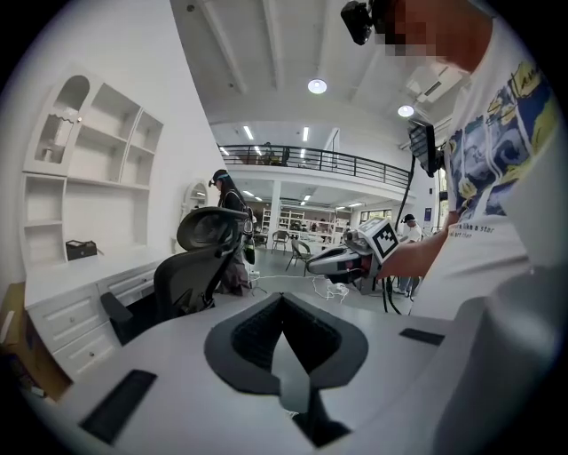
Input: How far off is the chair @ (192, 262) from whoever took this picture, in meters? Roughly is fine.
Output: The camera is 0.36 m from the chair @ (192, 262).
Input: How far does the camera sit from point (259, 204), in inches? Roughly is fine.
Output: Close to 217 in.
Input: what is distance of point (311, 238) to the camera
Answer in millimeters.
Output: 4774 mm or so.
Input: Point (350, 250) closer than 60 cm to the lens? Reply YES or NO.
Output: YES
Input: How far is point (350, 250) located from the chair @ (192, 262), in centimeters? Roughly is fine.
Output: Roughly 44 cm.
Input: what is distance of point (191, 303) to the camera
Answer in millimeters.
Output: 521 mm, roughly.
